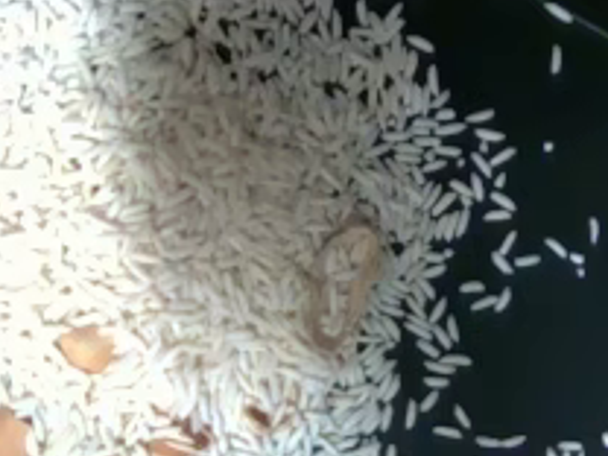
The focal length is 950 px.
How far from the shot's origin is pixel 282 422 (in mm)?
212

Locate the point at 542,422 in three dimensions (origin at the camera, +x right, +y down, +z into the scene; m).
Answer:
(0.056, 0.046, 0.217)

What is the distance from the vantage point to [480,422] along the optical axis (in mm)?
216

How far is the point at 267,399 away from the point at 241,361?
0.034ft

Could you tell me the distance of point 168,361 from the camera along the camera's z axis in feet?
0.686

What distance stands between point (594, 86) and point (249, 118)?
0.257 ft

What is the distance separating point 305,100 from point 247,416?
69 millimetres

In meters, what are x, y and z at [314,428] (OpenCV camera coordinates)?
(0.003, 0.044, 0.213)

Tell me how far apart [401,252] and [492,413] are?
0.044 m

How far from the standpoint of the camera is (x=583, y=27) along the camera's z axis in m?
0.211

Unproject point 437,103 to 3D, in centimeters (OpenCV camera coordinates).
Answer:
(3.0, -2.8, 21.0)

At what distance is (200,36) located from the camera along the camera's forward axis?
0.206 metres

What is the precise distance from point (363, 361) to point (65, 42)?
9.1 cm

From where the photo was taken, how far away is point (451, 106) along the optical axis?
21.0 cm

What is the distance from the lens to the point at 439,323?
0.701 ft

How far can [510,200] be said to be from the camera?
0.213m

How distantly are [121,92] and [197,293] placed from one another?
0.044 meters

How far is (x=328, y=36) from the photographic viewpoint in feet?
0.681
